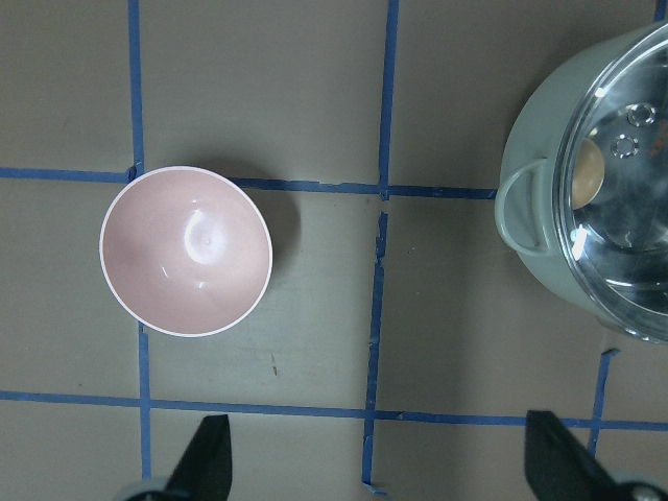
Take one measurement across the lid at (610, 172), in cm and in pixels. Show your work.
Real span ≈ 17.6 cm
Opposite edges: (610, 65), (610, 316)
Span in the image = 316 − 65 = 251 px
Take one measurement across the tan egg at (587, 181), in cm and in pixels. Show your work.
Real span ≈ 5.2 cm
Opposite edges: (584, 206), (593, 142)
Span in the image = √((593 − 584)² + (206 − 142)²) = 65 px
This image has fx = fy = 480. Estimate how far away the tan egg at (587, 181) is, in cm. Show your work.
Depth = focal length × real span ÷ span in the image = 480 × 5.2 ÷ 65 = 38.4 cm
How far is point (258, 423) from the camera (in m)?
0.517
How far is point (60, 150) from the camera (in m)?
0.467
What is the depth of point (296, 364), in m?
0.505
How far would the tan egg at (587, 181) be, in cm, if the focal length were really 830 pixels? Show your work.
Depth = focal length × real span ÷ span in the image = 830 × 5.2 ÷ 65 = 66.4 cm
